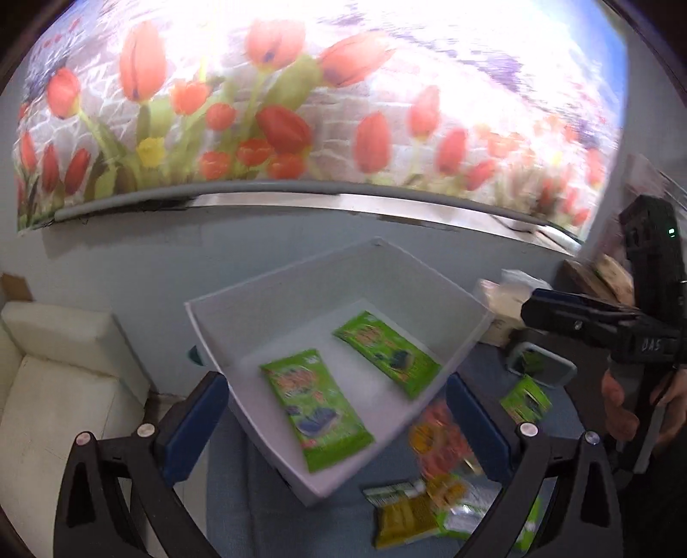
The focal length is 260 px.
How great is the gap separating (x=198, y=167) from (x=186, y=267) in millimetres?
216

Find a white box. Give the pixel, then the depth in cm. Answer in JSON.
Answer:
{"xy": [300, 296], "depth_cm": 33.8}

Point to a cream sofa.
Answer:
(47, 386)

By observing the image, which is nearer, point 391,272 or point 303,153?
point 303,153

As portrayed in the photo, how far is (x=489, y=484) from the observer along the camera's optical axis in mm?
225

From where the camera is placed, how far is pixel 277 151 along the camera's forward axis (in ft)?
1.06

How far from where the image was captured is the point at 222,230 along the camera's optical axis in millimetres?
419

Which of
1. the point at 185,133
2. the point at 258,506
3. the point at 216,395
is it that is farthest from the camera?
the point at 185,133

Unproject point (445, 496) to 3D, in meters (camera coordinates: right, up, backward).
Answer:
(0.109, -0.206, -0.197)

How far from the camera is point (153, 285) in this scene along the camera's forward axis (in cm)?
46.1

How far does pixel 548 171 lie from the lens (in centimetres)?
41.3

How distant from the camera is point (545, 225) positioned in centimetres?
52.4

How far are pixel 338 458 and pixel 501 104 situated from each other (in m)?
0.59

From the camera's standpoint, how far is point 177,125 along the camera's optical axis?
10.12 inches

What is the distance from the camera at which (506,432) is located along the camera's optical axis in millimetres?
63

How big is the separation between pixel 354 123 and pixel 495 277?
1.601ft

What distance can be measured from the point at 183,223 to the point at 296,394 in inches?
13.69

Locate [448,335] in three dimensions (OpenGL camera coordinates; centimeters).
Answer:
(15.6, -5.5, -35.2)

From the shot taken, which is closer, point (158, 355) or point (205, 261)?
point (205, 261)
